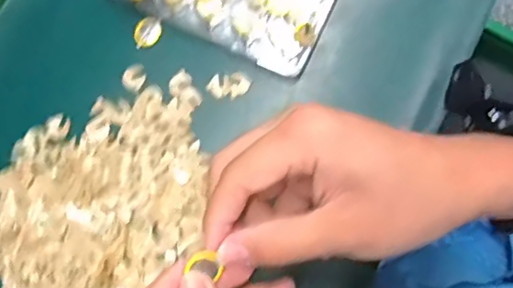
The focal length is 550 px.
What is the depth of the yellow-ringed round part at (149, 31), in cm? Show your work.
Edge pixels: (147, 16), (147, 48)
Real span ≈ 2.6 cm
Apparent span = 48 - 16 = 32 px
Distance = focal length × real span / apparent span = 550 × 2.6 / 32 = 44.7 cm
